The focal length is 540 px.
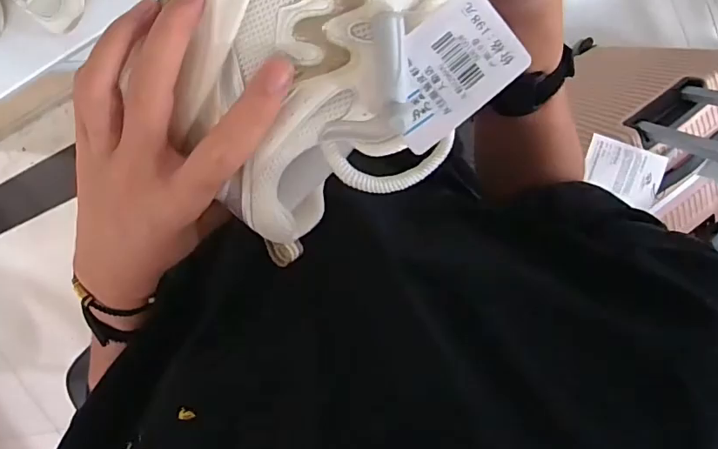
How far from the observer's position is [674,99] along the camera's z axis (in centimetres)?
83.1

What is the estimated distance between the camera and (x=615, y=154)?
2.742ft

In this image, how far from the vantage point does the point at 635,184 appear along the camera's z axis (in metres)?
0.829

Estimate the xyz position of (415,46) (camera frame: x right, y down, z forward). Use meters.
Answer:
(0.023, -0.066, 0.195)

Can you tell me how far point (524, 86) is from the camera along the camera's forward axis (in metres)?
0.316

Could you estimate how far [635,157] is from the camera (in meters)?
0.825

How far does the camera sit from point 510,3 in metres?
0.254

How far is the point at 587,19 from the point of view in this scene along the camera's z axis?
56.46 inches

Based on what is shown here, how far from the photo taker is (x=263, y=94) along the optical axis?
201 millimetres

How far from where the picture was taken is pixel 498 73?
198 millimetres
